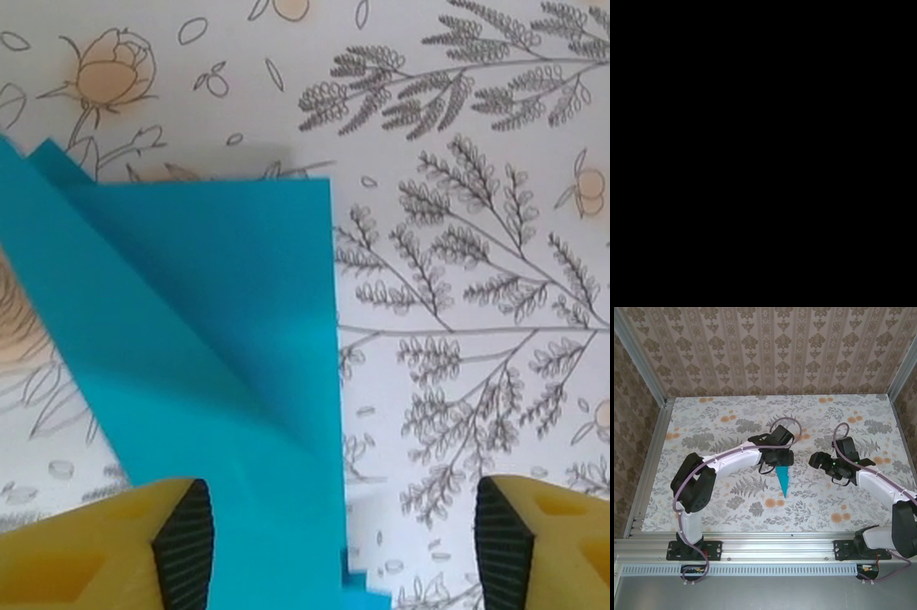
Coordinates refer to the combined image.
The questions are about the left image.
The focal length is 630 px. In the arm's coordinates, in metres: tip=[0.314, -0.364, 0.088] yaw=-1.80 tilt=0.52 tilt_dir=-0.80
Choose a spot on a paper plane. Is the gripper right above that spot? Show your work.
Paper plane: pixel (199, 371)
Going straight down, the gripper lands at: (272, 417)
Gap right in the image ≈ -0.016 m
Gap up in the image ≈ 0.012 m
Image right, in the arm's axes = (cos(yaw), sin(yaw)) = (cos(-1.80), sin(-1.80)) = (-0.227, -0.974)
Image up, in the arm's axes = (-sin(yaw), cos(yaw)) = (0.974, -0.227)
Move = gap right × image right + gap up × image up = -0.016 × (-0.227, -0.974) + 0.012 × (0.974, -0.227) = (0.015, 0.013) m
New position = tip + move = (0.314, -0.364) + (0.015, 0.013) = (0.329, -0.351) m
Distance to move = √(0.015² + 0.013²) = 0.01985 m
Lined up (within 0.02 m)? 0.01985 < 0.02, so yes
